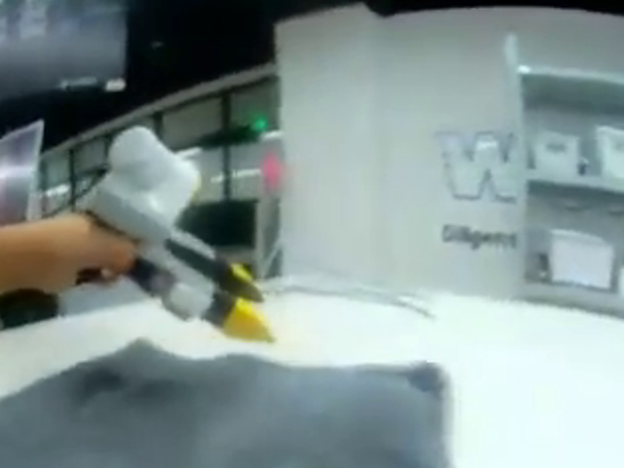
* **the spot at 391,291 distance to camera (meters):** 1.09
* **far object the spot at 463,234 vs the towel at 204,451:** spot at 463,234
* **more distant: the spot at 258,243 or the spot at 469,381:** spot at 258,243
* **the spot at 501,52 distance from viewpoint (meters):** 2.53
